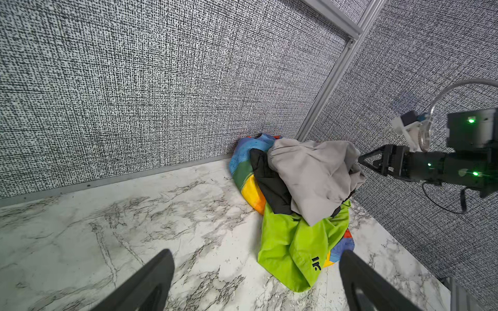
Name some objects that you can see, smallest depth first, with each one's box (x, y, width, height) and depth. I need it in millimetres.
lime green cloth: [258, 200, 92, 92], 415 mm
gray cloth: [267, 138, 99, 88], 469 mm
black cloth: [249, 149, 44, 66], 489 mm
rainbow colored cloth: [324, 229, 31, 39], 500 mm
rainbow colored cloth: [230, 134, 50, 81], 524 mm

